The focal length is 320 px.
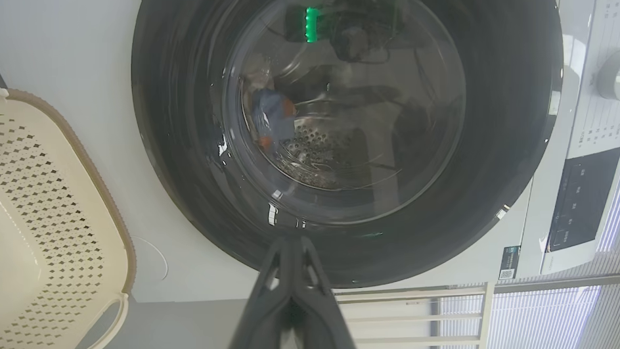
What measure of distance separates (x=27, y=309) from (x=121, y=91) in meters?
0.318

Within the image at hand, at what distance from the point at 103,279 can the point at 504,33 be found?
1.864 ft

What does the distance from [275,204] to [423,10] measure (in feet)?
0.974

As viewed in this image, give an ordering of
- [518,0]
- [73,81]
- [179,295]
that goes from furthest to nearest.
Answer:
1. [179,295]
2. [73,81]
3. [518,0]

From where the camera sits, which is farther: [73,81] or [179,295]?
[179,295]

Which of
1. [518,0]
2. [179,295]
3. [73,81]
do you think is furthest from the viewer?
[179,295]

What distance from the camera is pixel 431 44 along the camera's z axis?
0.362 m

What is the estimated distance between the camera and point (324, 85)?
0.404 meters

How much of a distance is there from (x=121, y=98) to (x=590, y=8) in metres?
0.539

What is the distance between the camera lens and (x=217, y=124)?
1.322 ft

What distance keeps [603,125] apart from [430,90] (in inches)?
8.17

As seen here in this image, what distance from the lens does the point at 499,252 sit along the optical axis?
45.9cm

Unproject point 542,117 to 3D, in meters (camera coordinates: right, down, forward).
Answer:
(0.236, -0.058, 0.329)

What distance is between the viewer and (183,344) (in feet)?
2.442

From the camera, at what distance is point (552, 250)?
17.92 inches

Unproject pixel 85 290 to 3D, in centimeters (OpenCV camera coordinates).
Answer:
(-31.1, 16.1, 42.4)

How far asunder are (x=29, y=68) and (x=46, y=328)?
33.8cm

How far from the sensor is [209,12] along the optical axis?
0.336 m

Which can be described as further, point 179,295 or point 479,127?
point 179,295

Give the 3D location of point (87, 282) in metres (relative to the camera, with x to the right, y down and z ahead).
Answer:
(-0.314, 0.154, 0.432)

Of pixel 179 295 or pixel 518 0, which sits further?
pixel 179 295

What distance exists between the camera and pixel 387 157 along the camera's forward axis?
42.1 cm

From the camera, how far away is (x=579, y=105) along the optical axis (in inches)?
14.45
